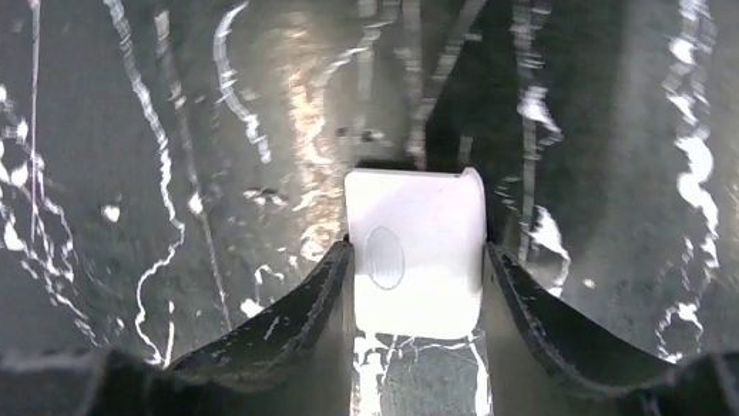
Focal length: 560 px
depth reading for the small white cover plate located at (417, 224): 14.3 centimetres
